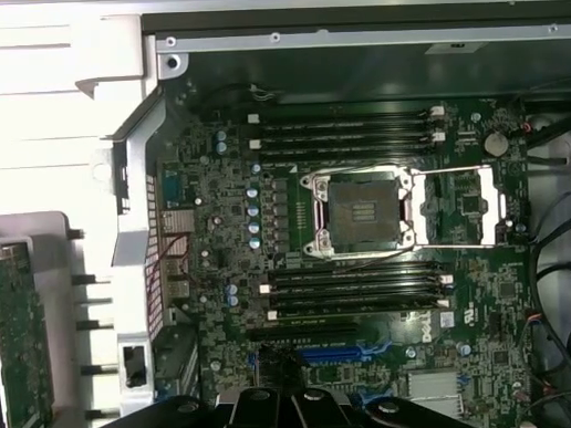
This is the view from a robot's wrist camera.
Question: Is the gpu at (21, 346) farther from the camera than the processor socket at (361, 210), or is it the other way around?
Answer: The processor socket.

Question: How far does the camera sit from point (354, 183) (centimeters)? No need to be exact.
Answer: It's about 36 cm away.

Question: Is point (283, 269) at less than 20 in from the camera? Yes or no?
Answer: Yes

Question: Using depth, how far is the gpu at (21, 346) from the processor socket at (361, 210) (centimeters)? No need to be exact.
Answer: They're about 28 cm apart.

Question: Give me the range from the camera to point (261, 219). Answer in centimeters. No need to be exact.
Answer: Somewhere near 36 cm.

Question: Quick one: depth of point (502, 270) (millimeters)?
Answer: 377 mm from the camera.

